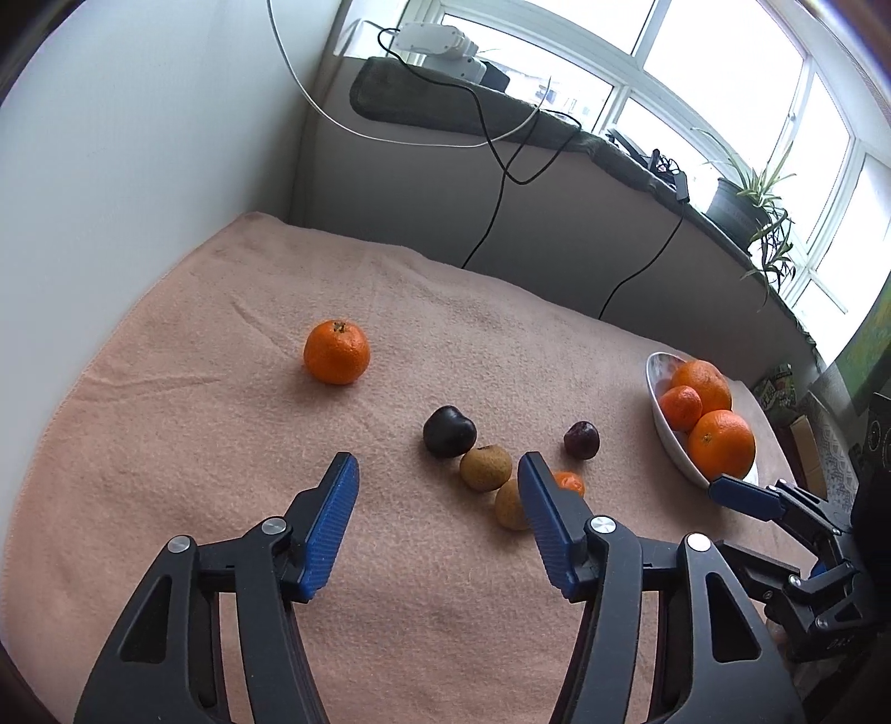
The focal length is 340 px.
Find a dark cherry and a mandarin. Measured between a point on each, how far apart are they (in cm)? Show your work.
Dark cherry: at (448, 431), depth ≈ 16.9 cm
Mandarin: at (337, 352), depth ≈ 17.2 cm
Offset across the image ≈ 7.0 cm
Depth offset = 17.2 - 16.9 = 0.3 cm
Straight-line distance = sqrt(offset across the image^2 + depth offset^2) = sqrt(7.0^2 + 0.3^2) = 7.0 cm
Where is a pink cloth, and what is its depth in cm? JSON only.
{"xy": [222, 445], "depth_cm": 13.5}
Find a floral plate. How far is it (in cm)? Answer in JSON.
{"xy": [662, 429], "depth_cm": 22.6}
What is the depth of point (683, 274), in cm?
45.7
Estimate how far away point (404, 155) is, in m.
0.364
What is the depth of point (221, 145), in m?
0.189
